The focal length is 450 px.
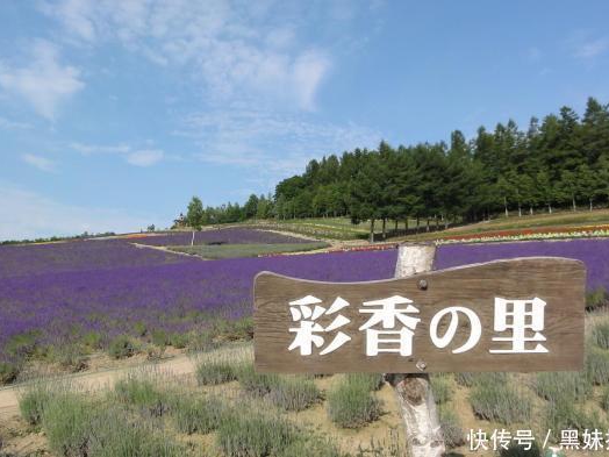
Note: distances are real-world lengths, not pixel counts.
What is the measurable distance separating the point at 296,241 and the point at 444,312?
1730 inches

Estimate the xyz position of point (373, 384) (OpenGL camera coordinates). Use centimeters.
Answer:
(79, -180, -529)

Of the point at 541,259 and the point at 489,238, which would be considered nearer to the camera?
the point at 541,259

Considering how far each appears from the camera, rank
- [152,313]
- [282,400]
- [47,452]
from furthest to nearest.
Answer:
[152,313]
[282,400]
[47,452]

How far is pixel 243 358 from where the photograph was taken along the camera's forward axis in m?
6.08

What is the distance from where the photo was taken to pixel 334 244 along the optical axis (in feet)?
143

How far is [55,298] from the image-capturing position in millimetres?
11772

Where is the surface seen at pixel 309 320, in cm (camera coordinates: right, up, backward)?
(2, -46, -228)

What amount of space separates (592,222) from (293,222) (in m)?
44.1

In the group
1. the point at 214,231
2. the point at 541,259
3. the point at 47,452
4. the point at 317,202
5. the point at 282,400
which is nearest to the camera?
the point at 541,259

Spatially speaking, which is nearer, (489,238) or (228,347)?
(228,347)

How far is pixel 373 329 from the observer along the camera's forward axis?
229 centimetres

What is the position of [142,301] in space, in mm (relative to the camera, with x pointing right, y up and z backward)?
(-4001, -1806, -10886)

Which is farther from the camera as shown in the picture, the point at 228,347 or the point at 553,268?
the point at 228,347

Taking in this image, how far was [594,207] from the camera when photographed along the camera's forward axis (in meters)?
56.9

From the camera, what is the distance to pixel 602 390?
5.09 metres

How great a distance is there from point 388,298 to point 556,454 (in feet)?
3.44

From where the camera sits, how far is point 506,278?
2281 millimetres

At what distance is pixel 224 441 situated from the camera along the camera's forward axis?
3.77m

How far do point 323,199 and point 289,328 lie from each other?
7645 cm

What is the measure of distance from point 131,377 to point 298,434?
2.36 metres

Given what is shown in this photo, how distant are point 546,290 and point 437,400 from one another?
2.95 m

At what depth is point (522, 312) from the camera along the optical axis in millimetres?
2298
